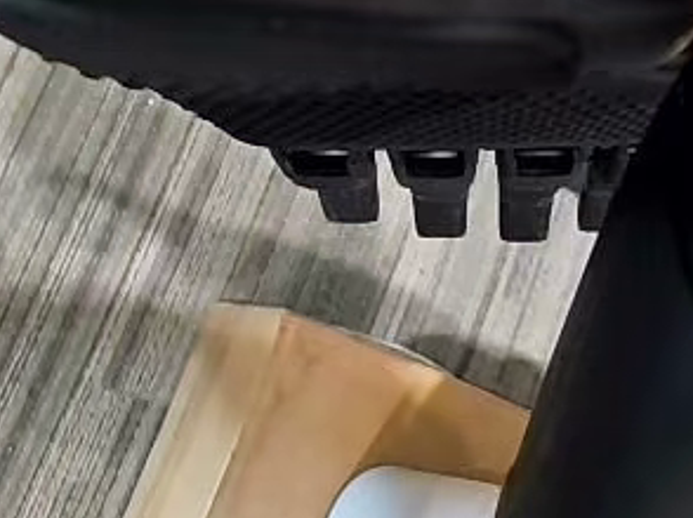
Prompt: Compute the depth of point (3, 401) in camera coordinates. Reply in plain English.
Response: Its depth is about 0.539m.

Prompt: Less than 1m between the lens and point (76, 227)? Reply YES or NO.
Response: YES.

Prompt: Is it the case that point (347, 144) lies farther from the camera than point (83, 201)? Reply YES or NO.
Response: NO.

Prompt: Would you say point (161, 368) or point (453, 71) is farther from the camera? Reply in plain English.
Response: Point (161, 368), by depth.

